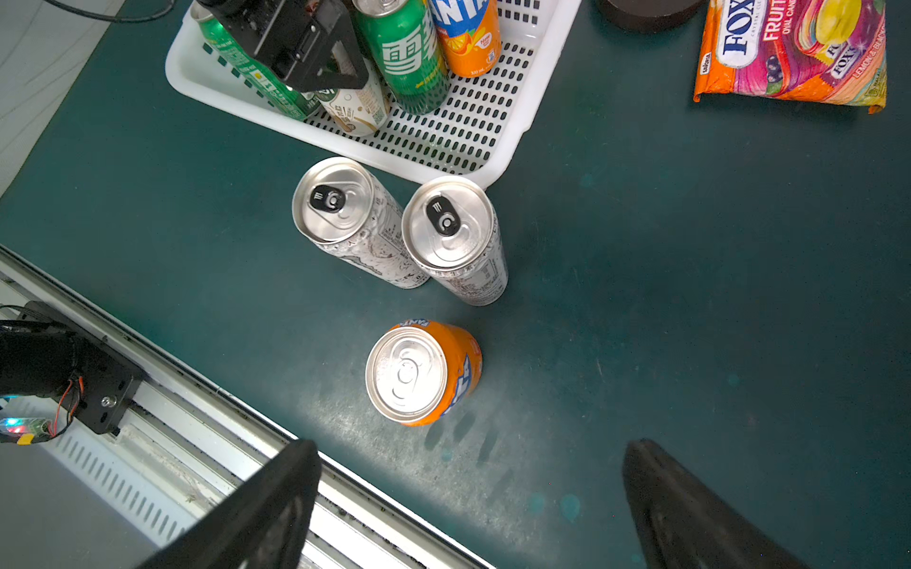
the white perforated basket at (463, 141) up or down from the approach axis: Up.
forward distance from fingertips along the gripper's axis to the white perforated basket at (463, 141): 32.4 cm.
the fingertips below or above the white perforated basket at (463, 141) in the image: Below.
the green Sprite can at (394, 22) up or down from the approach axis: Up.
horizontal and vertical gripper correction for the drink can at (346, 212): Left: 7.4 cm, up: 3.4 cm.
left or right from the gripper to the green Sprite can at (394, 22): Left.
